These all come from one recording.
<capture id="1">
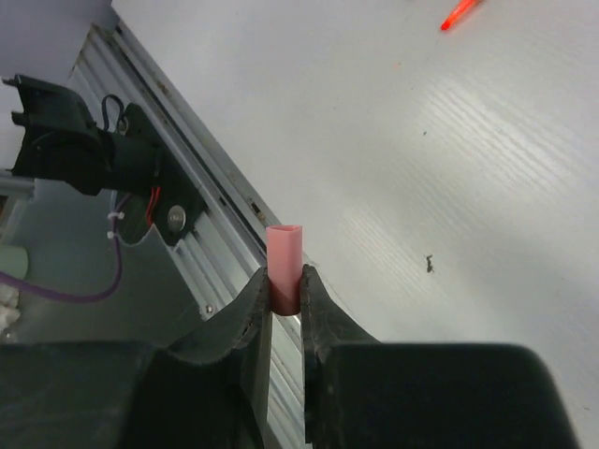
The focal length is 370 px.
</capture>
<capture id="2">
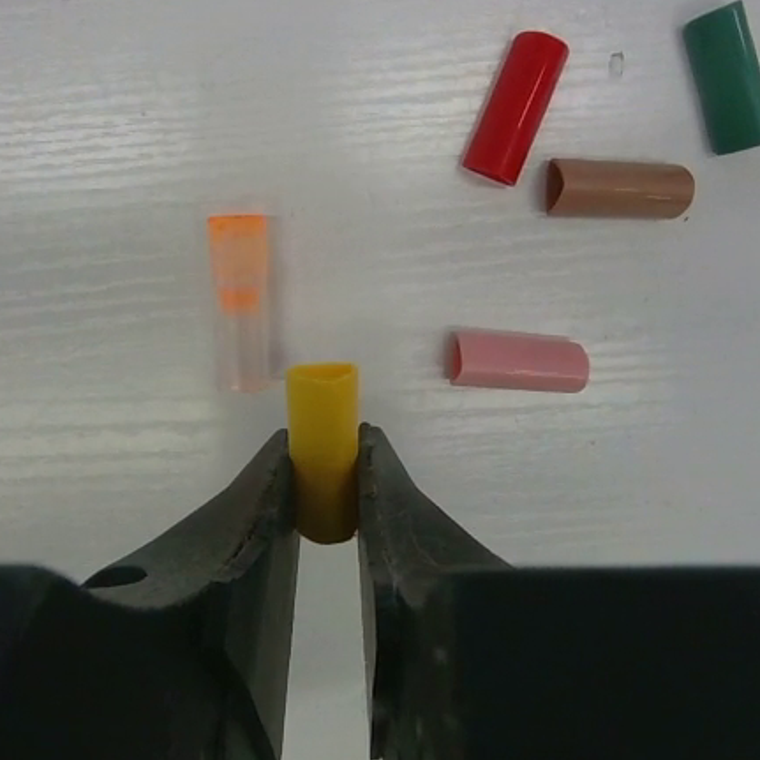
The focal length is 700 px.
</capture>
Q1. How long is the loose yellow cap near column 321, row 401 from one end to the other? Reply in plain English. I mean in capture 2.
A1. In the real world, the longest dimension of the loose yellow cap near column 321, row 401 is about 3.3 cm.

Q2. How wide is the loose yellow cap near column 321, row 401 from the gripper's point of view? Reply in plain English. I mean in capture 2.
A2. Side to side, the width of the loose yellow cap near column 321, row 401 is about 1.2 cm.

